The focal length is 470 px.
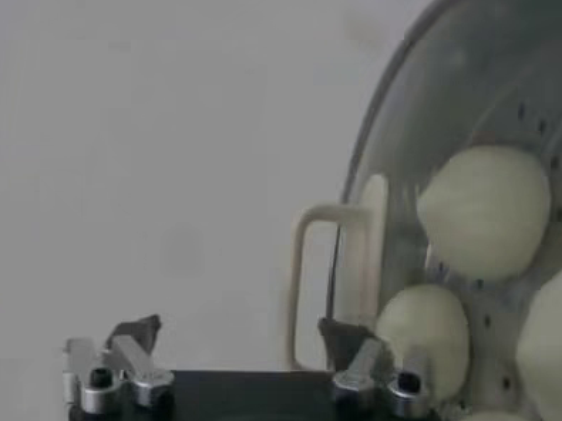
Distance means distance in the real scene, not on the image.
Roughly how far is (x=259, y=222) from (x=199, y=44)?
0.23 m

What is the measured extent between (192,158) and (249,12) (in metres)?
0.20

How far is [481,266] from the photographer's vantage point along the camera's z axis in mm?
274

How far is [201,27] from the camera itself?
57.9 cm

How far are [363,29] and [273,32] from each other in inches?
4.59

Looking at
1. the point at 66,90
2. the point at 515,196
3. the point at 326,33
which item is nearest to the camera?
the point at 515,196

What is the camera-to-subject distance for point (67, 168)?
524 millimetres

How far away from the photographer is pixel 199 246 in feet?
1.76

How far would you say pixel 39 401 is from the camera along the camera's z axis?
18.76 inches

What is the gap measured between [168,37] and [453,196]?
431 millimetres

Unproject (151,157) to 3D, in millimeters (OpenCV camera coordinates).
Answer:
(-155, -64, 544)

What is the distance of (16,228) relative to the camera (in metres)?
0.50

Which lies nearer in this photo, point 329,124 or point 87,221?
point 87,221

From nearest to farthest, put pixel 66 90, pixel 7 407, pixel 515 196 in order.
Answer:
pixel 515 196 → pixel 7 407 → pixel 66 90

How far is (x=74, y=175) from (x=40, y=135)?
0.06 metres

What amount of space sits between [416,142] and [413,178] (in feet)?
0.08

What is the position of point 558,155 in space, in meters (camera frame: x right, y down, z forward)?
(0.144, -0.029, 0.263)

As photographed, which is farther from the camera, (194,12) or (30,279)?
(194,12)

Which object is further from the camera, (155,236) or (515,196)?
(155,236)

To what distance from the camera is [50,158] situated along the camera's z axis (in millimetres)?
522

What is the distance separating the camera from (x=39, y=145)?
521 mm

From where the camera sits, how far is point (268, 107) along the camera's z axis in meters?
0.58

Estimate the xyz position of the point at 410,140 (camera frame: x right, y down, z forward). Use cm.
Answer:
(8.8, -4.8, 33.5)
